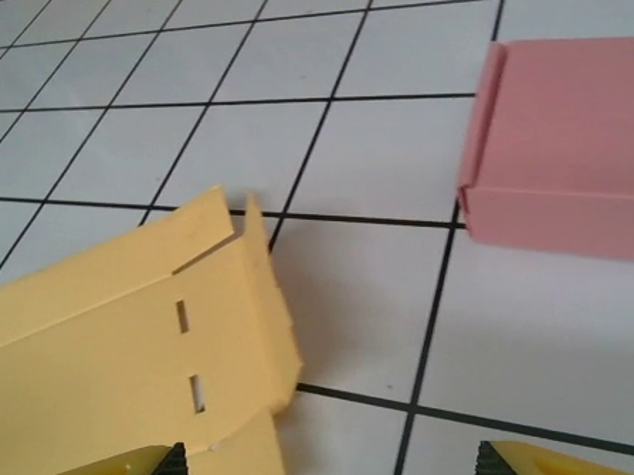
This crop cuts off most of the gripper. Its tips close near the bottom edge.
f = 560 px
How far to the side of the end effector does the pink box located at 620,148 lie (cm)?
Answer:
12.6 centimetres to the right
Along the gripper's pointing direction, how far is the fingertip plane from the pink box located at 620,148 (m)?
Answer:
0.167 metres
